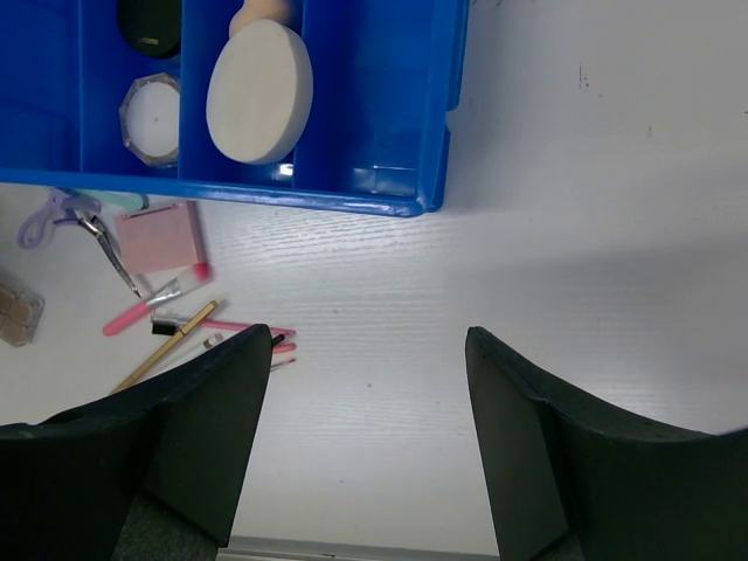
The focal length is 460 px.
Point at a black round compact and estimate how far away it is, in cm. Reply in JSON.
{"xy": [150, 22], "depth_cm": 32.5}
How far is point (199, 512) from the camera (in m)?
0.094
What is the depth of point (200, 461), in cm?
9.4
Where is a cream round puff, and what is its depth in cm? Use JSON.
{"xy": [261, 95], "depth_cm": 27.6}
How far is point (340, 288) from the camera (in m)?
0.349
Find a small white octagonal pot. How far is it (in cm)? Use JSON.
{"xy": [150, 116], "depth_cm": 33.6}
